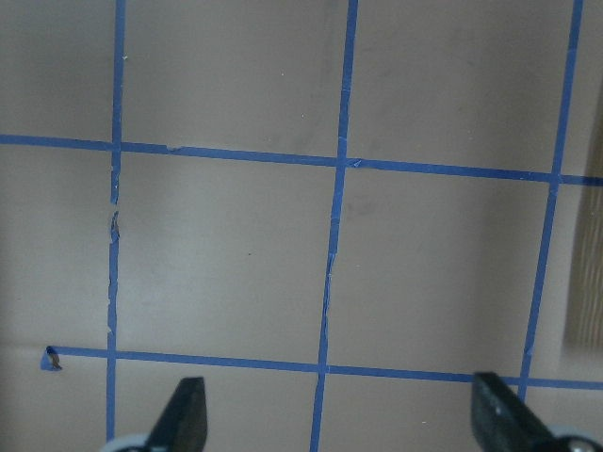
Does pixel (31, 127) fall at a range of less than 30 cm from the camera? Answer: No.
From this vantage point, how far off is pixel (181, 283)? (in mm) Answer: Roughly 495 mm from the viewpoint.
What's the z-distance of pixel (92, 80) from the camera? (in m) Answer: Roughly 0.463 m.
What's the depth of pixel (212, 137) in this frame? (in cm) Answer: Around 47.2 cm.
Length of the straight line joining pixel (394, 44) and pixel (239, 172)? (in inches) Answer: About 8.4 in apart.
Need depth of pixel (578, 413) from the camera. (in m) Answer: Somewhere near 0.519 m.
